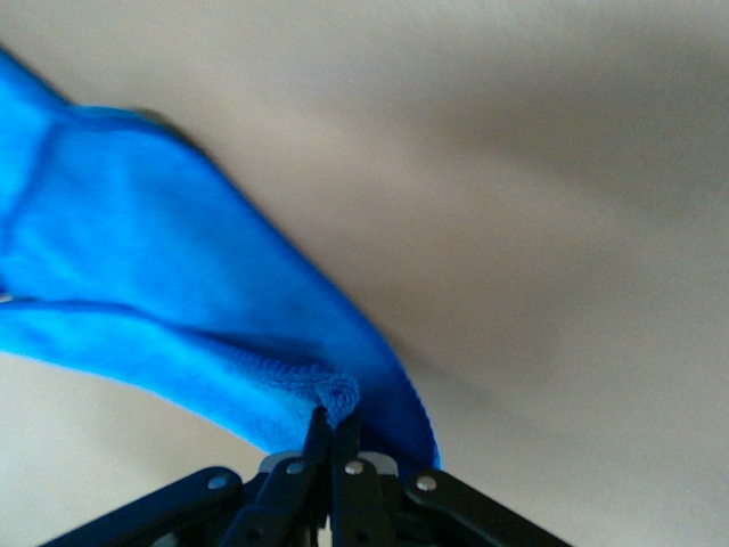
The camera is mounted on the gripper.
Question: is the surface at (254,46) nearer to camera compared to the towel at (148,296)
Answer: Yep

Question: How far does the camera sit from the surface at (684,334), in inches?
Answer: Roughly 5.5 in from the viewpoint.

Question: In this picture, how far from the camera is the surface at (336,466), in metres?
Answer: 0.118 m, roughly.

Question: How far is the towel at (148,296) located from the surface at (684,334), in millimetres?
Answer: ~216 mm

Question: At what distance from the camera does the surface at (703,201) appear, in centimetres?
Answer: The camera is 12.0 cm from the surface at (703,201).

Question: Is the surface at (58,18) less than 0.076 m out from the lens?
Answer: Nope

